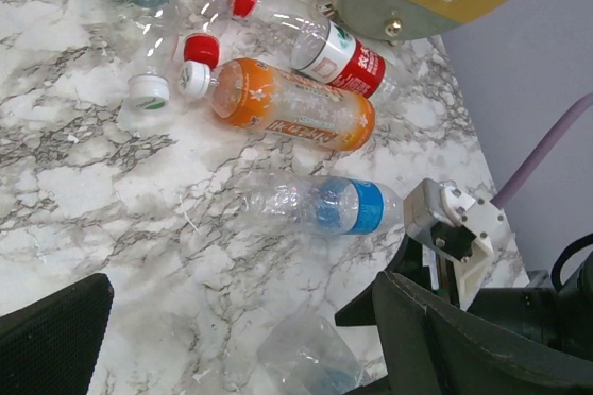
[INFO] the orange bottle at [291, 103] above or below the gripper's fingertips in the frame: above
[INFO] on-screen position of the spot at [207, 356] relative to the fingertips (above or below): below
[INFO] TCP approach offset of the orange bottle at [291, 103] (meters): 0.289
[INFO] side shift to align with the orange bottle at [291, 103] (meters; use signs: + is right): 0.037
